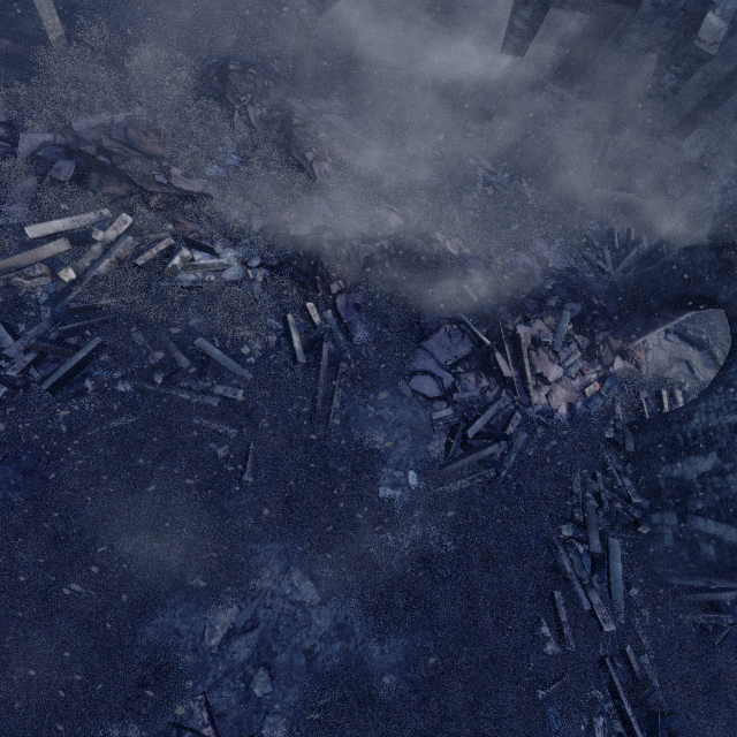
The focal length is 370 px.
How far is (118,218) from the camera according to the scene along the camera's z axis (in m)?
7.24

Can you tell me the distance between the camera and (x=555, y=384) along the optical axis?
931 centimetres

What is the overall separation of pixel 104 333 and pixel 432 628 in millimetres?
7621

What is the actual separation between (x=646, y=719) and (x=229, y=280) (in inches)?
441

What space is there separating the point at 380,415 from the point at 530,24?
10212 millimetres

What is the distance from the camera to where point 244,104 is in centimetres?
1001

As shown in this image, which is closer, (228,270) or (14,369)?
(14,369)

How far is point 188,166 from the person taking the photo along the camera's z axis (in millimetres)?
8906

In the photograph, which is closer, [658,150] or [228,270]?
[228,270]

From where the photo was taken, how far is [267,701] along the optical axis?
524cm

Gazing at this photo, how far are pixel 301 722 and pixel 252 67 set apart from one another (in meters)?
14.9

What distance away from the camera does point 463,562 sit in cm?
670

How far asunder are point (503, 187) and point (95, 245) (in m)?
11.6

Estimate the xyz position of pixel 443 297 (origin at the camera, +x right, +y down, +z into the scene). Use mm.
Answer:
(1860, -1746, 9086)

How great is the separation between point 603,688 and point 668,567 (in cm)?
259

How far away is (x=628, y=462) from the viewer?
8.40 meters

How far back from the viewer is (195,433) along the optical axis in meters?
6.22

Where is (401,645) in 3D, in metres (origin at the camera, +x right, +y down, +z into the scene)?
(0.53, 4.50, 5.99)

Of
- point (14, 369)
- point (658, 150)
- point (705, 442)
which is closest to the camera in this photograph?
point (14, 369)

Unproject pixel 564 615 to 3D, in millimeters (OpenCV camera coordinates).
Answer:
(3526, 4436, 6617)

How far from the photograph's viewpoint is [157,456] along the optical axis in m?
5.94

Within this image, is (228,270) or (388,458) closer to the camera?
(388,458)

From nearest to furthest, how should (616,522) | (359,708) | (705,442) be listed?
(359,708)
(705,442)
(616,522)
